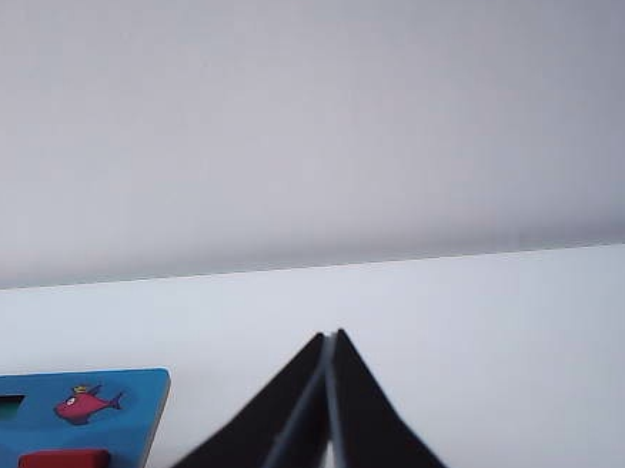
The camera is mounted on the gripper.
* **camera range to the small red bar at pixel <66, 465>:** 0.27 metres.
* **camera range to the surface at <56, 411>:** 0.31 metres.
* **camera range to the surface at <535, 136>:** 0.56 metres.
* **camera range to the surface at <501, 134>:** 0.56 metres.
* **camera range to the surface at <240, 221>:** 0.62 metres.
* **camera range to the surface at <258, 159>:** 0.59 metres.
